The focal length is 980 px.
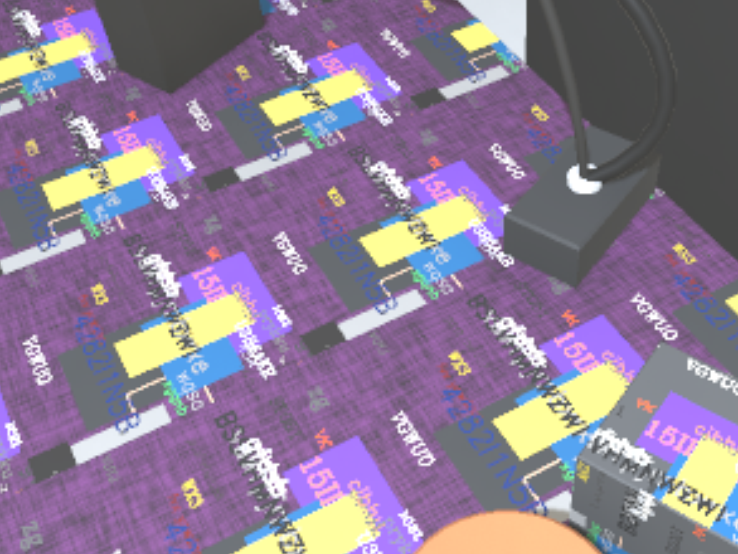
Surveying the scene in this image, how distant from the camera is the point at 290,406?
55.6 centimetres

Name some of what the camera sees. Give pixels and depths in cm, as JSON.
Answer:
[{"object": "box", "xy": [719, 514], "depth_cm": 31.1}]

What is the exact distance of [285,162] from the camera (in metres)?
0.696

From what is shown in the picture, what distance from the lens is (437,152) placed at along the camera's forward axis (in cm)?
68.8

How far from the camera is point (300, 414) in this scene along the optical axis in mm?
551
